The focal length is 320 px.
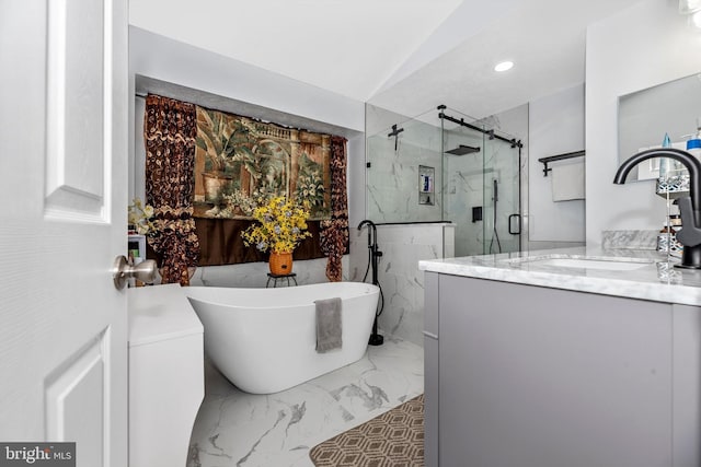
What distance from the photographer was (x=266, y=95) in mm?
2727

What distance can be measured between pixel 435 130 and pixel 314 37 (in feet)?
4.61

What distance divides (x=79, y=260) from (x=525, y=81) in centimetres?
335

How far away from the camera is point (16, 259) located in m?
0.30

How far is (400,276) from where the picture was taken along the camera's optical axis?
123 inches

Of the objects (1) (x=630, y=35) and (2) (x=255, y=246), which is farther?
(2) (x=255, y=246)

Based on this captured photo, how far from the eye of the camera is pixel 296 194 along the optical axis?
10.5ft

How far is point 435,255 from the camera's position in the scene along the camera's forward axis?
9.18 feet

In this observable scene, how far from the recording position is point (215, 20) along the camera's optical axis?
7.31ft

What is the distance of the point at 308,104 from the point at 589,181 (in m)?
2.34

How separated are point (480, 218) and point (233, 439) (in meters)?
2.85

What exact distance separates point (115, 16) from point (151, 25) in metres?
2.03

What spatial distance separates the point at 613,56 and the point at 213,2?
8.46ft

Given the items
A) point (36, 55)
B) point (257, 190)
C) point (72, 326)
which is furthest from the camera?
point (257, 190)

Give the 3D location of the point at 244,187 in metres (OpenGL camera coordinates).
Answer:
(-0.97, 0.42, -2.89)

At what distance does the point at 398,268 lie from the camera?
316 cm

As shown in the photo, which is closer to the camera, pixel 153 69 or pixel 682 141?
pixel 682 141

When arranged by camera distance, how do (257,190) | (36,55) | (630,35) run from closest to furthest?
1. (36,55)
2. (630,35)
3. (257,190)

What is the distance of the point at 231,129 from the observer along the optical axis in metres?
2.79

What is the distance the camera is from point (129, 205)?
2236 mm

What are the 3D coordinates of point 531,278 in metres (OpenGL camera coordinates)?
(0.47, -0.12, -0.82)

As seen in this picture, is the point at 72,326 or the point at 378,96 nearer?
the point at 72,326

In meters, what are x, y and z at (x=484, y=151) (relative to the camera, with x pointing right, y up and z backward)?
(1.39, 0.85, -3.28)
